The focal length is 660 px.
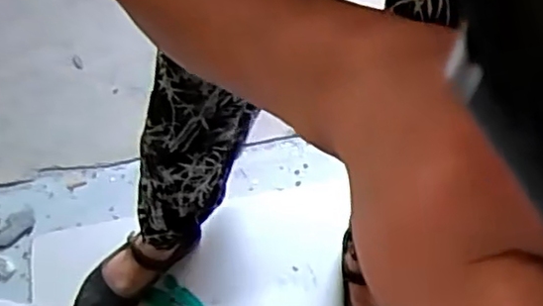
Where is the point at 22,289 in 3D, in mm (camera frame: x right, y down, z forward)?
(-406, 224, 1087)

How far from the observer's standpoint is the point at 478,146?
0.518ft

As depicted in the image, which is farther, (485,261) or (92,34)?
(92,34)

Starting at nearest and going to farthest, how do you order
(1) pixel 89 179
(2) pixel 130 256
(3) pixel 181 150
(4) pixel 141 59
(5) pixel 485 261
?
(5) pixel 485 261
(3) pixel 181 150
(2) pixel 130 256
(1) pixel 89 179
(4) pixel 141 59

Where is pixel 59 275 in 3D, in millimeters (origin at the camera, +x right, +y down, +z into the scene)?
(-349, 204, 1100)

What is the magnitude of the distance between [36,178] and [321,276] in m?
0.543

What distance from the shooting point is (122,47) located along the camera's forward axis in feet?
4.568

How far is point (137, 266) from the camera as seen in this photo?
105.7 centimetres

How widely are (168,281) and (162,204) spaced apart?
21.0 centimetres

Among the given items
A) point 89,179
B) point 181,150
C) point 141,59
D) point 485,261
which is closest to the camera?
point 485,261

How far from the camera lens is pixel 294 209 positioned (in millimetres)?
1215

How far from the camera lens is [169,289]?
3.666ft

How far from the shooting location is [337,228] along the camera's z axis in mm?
1198

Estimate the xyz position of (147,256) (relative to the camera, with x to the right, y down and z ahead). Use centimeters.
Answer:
(-19.5, 16.4, 104.1)

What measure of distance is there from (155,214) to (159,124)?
245 millimetres

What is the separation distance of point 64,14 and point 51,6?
0.121 feet

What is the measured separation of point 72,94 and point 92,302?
1.475 feet

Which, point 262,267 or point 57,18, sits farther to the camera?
point 57,18

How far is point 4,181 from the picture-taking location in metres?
1.197

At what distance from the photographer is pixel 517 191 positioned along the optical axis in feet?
0.505

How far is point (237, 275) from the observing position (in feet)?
3.681

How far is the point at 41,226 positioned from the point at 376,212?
1051mm

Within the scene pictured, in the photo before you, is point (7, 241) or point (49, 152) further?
point (49, 152)
